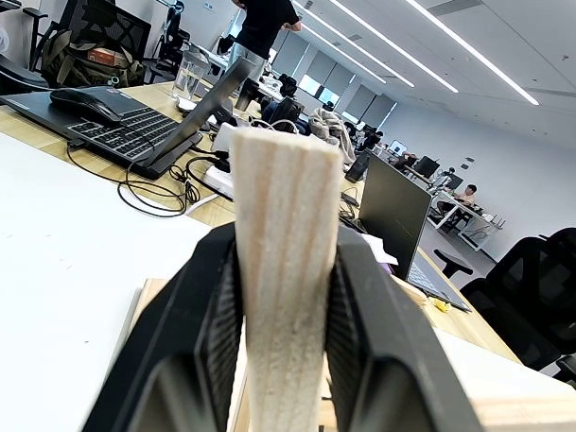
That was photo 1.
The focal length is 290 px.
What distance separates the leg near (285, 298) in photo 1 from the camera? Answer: About 7 cm.
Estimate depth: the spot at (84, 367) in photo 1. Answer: About 22 cm.
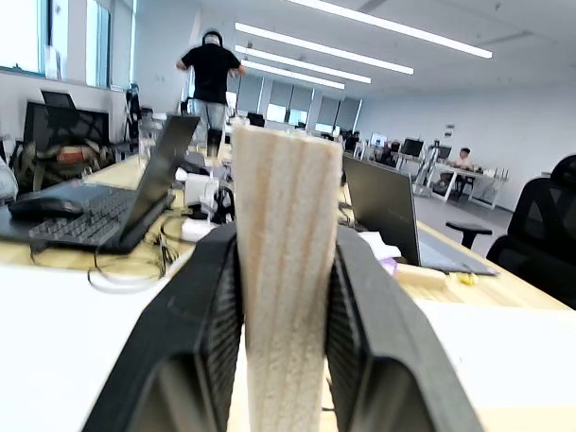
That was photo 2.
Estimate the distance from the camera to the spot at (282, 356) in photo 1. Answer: About 8 cm.
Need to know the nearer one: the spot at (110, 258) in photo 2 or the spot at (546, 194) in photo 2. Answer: The spot at (110, 258) in photo 2.
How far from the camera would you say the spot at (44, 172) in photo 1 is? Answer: About 37 cm.
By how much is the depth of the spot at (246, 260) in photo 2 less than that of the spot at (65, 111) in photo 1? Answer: 44 cm.
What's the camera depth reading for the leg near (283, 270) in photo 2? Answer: About 7 cm.
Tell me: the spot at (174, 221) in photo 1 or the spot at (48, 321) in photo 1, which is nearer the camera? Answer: The spot at (48, 321) in photo 1.
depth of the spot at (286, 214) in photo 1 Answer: About 7 cm.
